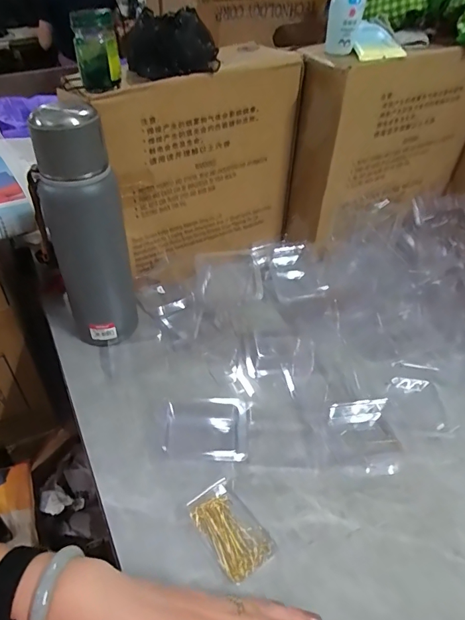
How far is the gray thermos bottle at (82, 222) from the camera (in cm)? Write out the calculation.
Endpoints: (59, 99), (108, 344)
True span: about 27.8 cm
Span in the image = sqrt((108 - 59)^2 + (344 - 99)^2) = 250 px
Focal length: about 420 px
Distance from the camera = focal length * true span / span in the image = 420 * 27.8 / 250 = 46.7 cm
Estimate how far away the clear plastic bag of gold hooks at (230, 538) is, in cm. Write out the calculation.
Endpoints: (200, 494), (256, 570)
True span: about 8.3 cm
Span in the image = sqrt((256 - 200)^2 + (570 - 494)^2) = 94 px
Distance from the camera = focal length * true span / span in the image = 420 * 8.3 / 94 = 37.1 cm
